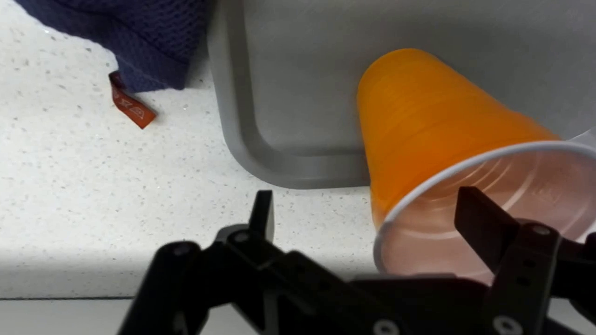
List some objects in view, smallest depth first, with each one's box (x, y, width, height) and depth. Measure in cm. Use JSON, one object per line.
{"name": "orange plastic cup", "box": [357, 49, 202, 180], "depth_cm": 14.3}
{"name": "dark blue cloth", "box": [16, 0, 191, 92], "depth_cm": 16.4}
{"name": "gray tray", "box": [208, 0, 388, 188], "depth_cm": 21.1}

